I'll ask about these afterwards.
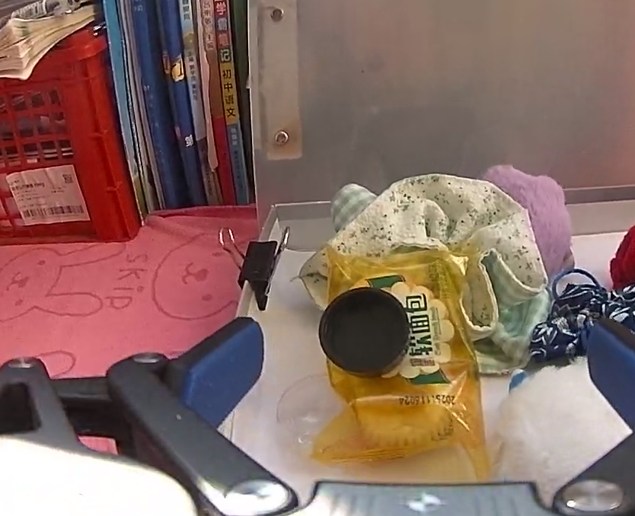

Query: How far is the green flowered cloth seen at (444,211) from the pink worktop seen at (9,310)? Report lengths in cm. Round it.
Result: ~28 centimetres
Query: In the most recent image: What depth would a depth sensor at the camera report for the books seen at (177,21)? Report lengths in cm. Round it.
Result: About 33 centimetres from the camera.
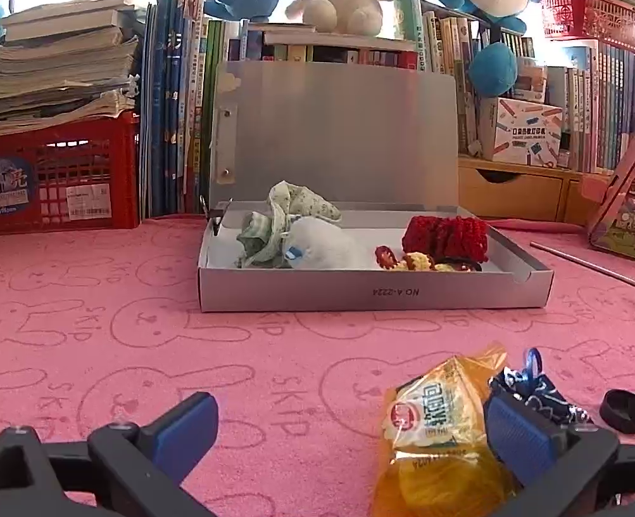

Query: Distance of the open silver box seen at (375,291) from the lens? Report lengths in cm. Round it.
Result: Estimated at 36 centimetres.
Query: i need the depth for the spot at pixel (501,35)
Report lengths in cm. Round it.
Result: Approximately 63 centimetres.
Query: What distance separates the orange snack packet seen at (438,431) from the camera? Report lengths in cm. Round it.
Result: I'd estimate 17 centimetres.
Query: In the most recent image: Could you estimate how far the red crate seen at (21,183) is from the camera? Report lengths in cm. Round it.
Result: That's 53 centimetres.
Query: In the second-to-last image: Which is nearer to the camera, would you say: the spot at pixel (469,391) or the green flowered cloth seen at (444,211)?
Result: The spot at pixel (469,391) sits closer.
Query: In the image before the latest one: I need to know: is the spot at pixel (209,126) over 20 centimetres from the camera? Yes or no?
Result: Yes.
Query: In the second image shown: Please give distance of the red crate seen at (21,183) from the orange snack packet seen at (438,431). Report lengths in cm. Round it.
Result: roughly 59 centimetres
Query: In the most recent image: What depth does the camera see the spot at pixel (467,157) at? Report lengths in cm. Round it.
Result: About 67 centimetres from the camera.
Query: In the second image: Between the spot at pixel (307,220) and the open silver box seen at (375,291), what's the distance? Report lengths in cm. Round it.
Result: Close to 9 centimetres.
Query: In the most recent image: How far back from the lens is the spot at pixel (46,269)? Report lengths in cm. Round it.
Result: 42 centimetres or so.
